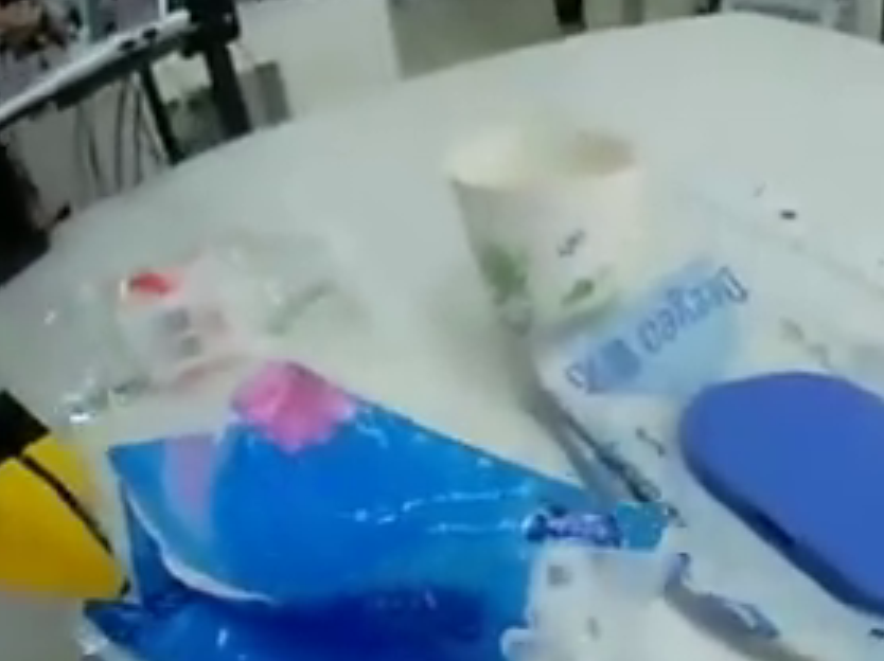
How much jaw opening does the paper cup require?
6.6 cm.
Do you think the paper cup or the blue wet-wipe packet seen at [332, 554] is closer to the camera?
The blue wet-wipe packet.
